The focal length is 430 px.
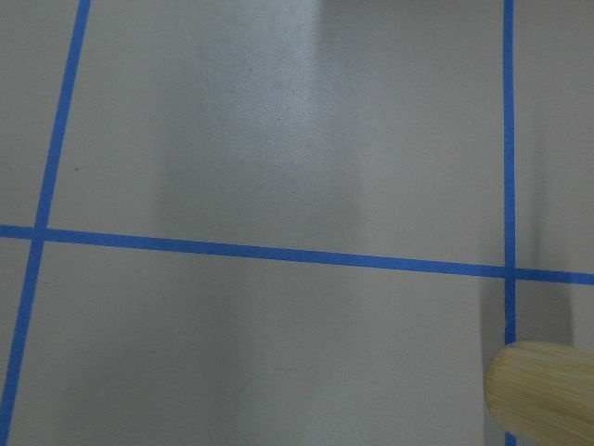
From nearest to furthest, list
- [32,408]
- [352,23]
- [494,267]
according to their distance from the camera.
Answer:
[32,408], [494,267], [352,23]

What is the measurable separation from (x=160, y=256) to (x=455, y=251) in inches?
9.97

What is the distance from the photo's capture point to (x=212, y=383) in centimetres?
34.3

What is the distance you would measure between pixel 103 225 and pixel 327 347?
211mm

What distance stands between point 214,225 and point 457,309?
0.720ft

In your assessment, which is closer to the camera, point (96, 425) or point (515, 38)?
point (96, 425)

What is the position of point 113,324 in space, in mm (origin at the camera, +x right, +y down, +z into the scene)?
(-148, 83, 344)

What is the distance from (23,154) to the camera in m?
0.360

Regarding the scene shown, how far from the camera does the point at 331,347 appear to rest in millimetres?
355

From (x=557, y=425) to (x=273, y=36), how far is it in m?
0.373

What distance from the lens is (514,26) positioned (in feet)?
1.375

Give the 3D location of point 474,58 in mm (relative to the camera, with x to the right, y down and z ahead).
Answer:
(169, -156, 410)

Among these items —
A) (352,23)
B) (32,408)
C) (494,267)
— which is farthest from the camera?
(352,23)

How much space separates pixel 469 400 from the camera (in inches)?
14.04

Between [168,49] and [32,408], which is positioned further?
[168,49]

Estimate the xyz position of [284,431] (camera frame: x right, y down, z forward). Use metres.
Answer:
(-0.011, 0.167, 0.342)

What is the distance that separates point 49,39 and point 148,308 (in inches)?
9.99

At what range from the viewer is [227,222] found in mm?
365

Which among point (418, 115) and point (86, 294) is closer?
point (86, 294)

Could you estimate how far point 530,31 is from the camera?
420 mm

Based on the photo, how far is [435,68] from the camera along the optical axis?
15.92 inches

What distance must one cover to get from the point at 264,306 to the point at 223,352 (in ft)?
0.163

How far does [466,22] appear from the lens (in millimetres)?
415
